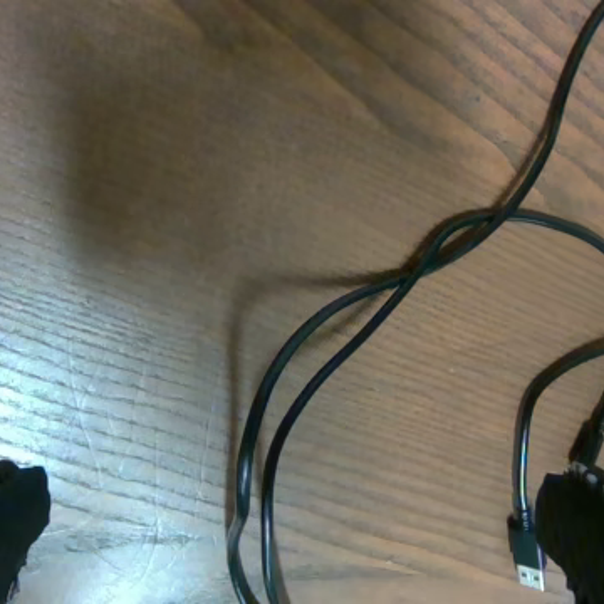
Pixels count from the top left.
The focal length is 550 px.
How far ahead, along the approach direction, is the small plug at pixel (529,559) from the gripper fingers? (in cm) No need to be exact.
11
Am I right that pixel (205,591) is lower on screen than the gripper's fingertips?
yes
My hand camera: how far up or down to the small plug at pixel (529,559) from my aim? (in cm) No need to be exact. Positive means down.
16
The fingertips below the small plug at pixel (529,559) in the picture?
no
